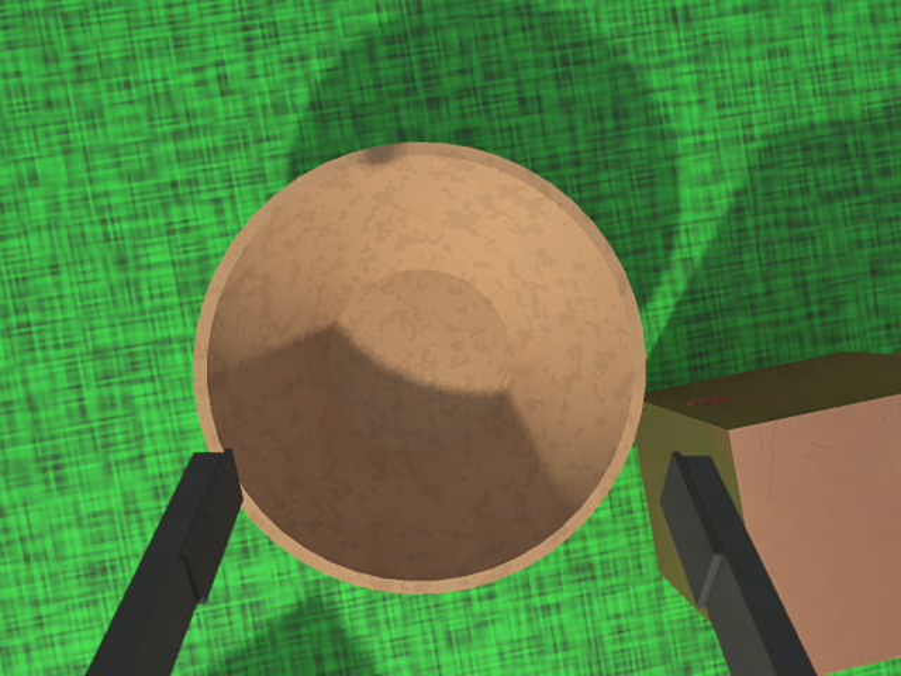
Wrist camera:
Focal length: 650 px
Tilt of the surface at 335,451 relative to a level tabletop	53°
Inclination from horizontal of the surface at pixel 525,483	56°
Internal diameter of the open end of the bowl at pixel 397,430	0.108 m
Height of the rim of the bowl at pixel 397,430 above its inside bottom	0.039 m
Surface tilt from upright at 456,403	90°
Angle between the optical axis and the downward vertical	4°
